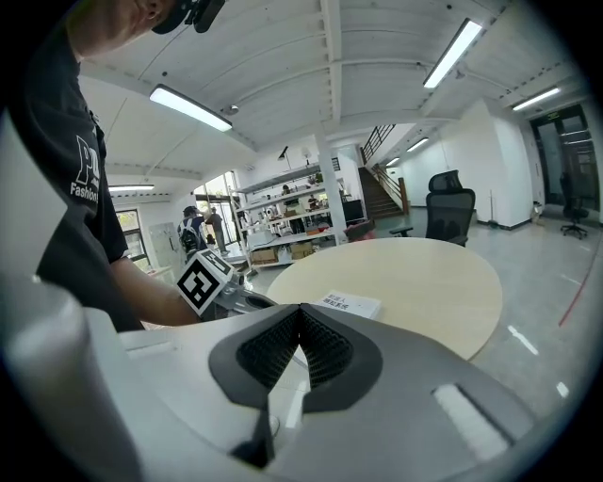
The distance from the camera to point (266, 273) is 288 cm.
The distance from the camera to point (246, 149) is 264 cm.
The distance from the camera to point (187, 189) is 371 cm.
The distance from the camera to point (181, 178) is 283 cm.
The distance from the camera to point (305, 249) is 270 cm.
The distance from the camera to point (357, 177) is 426 cm.
